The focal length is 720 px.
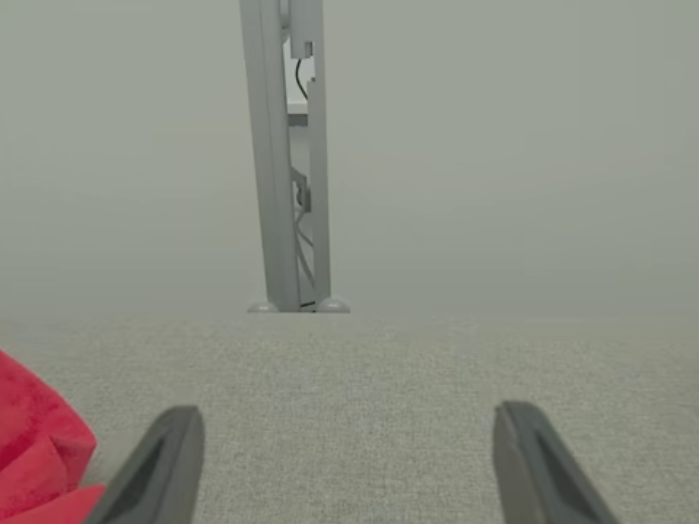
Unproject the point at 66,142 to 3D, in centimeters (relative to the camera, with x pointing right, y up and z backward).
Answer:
(-28.8, 11.9, -74.7)

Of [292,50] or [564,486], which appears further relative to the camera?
[292,50]

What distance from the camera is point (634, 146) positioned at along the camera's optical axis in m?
0.707

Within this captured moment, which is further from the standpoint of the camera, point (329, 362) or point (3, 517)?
point (329, 362)

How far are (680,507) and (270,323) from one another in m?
0.253

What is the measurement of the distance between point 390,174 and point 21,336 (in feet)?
1.352

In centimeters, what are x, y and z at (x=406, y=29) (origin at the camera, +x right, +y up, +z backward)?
(5.1, 20.9, -69.4)

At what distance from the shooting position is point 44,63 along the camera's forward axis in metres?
0.723

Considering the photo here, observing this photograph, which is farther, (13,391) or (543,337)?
(543,337)

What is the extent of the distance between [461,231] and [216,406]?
461 mm

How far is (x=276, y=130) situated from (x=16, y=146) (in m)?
0.269

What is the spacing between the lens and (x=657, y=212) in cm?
72.5

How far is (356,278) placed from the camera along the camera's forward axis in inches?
30.90

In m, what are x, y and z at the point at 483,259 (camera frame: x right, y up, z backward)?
(0.140, 0.001, -0.762)

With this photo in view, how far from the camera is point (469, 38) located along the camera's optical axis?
0.691 meters

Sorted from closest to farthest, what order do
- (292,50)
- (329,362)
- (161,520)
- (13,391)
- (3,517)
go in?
(161,520), (3,517), (13,391), (329,362), (292,50)

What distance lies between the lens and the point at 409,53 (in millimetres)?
701

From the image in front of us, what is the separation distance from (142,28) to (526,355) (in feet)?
1.663

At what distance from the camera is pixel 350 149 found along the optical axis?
2.420ft

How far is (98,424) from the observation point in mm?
325

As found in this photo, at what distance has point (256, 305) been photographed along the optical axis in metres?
0.785

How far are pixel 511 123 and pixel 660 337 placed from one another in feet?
1.149

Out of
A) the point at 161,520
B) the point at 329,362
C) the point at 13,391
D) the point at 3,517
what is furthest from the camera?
the point at 329,362
